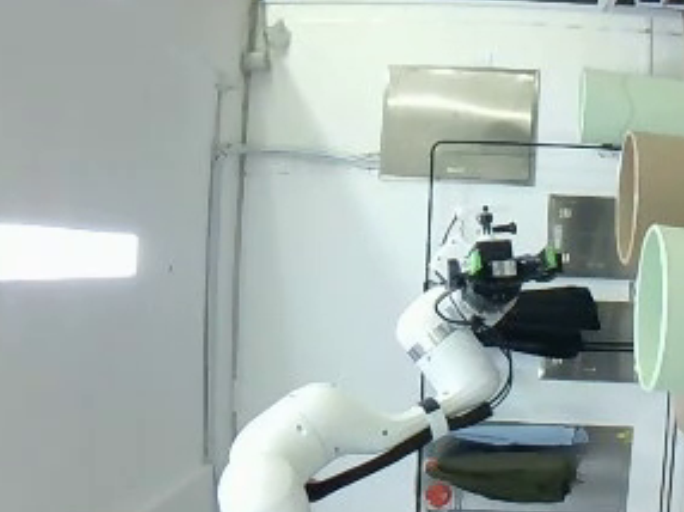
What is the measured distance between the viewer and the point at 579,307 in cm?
388.9

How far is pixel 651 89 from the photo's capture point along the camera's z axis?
0.886 m

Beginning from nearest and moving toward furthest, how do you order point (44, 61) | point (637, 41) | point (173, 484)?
point (44, 61) < point (173, 484) < point (637, 41)

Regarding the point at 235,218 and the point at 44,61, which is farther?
the point at 235,218

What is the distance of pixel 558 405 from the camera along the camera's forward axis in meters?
4.081

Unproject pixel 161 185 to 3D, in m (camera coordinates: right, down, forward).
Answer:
(-0.814, -0.320, 3.844)

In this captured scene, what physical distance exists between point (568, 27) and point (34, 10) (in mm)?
2803

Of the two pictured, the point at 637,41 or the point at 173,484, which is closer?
the point at 173,484

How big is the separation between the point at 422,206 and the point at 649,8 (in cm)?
153.9

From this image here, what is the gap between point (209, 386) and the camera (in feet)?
14.480

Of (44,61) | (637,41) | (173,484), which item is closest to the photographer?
(44,61)

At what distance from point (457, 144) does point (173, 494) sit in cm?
224.6

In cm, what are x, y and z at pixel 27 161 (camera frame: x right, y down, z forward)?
(-105.7, -32.5, 277.9)

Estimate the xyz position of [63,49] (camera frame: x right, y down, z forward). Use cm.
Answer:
(-100.7, -73.9, 295.2)

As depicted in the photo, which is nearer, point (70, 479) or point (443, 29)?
point (70, 479)

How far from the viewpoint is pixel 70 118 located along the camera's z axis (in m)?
3.036

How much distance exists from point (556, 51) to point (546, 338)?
1566 millimetres

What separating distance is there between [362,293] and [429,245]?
423 millimetres

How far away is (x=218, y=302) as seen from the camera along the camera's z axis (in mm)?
4473

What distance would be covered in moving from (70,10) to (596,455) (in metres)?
3.085

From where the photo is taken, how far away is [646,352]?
1.472ft

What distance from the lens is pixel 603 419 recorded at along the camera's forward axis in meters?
4.023

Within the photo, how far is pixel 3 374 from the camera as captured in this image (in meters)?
2.630
